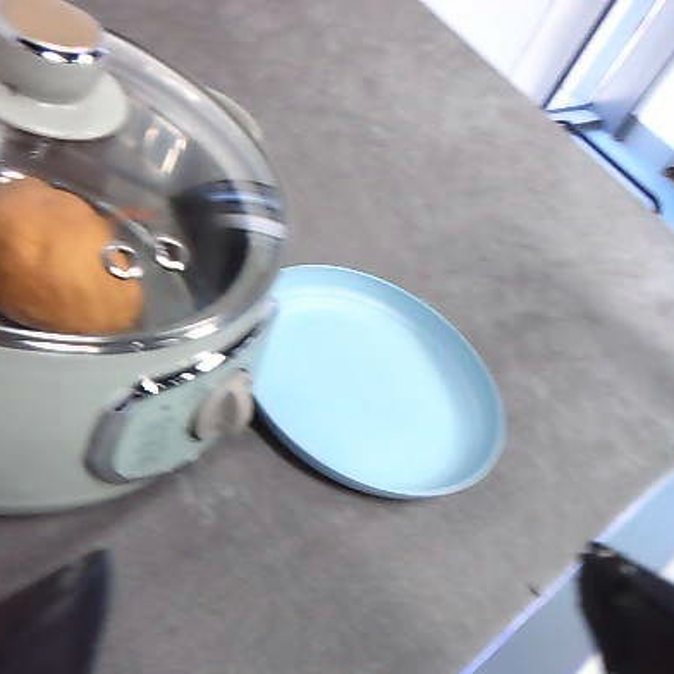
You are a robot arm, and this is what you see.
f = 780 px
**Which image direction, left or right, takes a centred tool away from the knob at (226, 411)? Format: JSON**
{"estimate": "right"}

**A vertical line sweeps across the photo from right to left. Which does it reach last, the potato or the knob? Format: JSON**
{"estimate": "the potato"}

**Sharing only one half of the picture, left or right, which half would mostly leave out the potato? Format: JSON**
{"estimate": "right"}

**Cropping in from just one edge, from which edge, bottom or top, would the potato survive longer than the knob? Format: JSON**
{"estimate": "bottom"}

